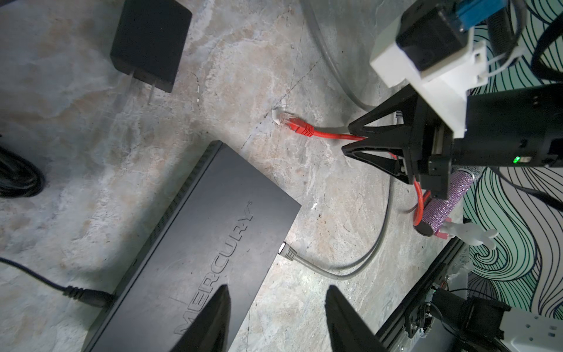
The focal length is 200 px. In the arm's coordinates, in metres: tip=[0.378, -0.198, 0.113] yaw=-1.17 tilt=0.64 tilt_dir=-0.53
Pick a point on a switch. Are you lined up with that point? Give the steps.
Switch: at (198, 243)
Where the gripper would land if it went straight down: (224, 238)
Offset right in the picture ~ -0.021 m
Offset up in the picture ~ 0.000 m
Picture right, in the arm's axes = (cos(yaw), sin(yaw)) = (cos(-1.17), sin(-1.17)) = (0.390, -0.921)
Picture up, in the arm's axes = (-sin(yaw), cos(yaw)) = (0.921, 0.390)
Move = offset right * picture right + offset up * picture up = -0.021 * (0.390, -0.921) + 0.000 * (0.921, 0.390) = (-0.008, 0.019) m
Target = tip + move = (0.378, -0.198) + (-0.008, 0.019) = (0.370, -0.179) m
Distance to move = sqrt((-0.008)**2 + 0.019**2) = 0.021 m
Lined up (within 0.02 m)? 0.021 >= 0.02, so no
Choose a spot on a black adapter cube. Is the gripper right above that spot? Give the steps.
Black adapter cube: at (150, 42)
Where the gripper would land if it went straight down: (224, 238)
Offset right in the picture ~ -0.045 m
Offset up in the picture ~ 0.128 m
Picture right, in the arm's axes = (cos(yaw), sin(yaw)) = (cos(-1.17), sin(-1.17)) = (0.390, -0.921)
Picture up, in the arm's axes = (-sin(yaw), cos(yaw)) = (0.921, 0.390)
Move = offset right * picture right + offset up * picture up = -0.045 * (0.390, -0.921) + 0.128 * (0.921, 0.390) = (0.100, 0.091) m
Target = tip + move = (0.378, -0.198) + (0.100, 0.091) = (0.478, -0.107) m
Distance to move = sqrt(0.100**2 + 0.091**2) = 0.135 m
Lined up (within 0.02 m)? 0.135 >= 0.02, so no
